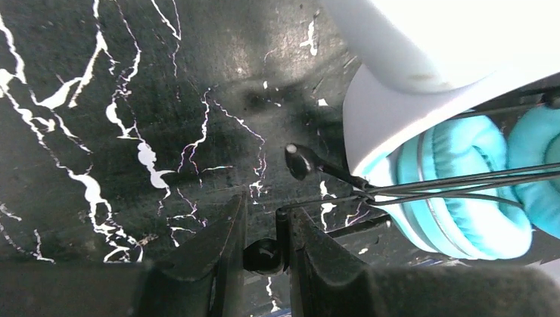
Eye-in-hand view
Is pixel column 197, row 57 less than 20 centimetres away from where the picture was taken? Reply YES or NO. YES
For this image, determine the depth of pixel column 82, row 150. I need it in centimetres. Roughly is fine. 16 centimetres
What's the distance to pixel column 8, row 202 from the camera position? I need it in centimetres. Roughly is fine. 16 centimetres
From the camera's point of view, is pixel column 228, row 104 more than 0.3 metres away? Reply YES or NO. NO
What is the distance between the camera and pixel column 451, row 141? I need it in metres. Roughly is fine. 0.15 metres
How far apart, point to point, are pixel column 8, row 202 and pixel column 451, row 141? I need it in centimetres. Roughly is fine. 21 centimetres
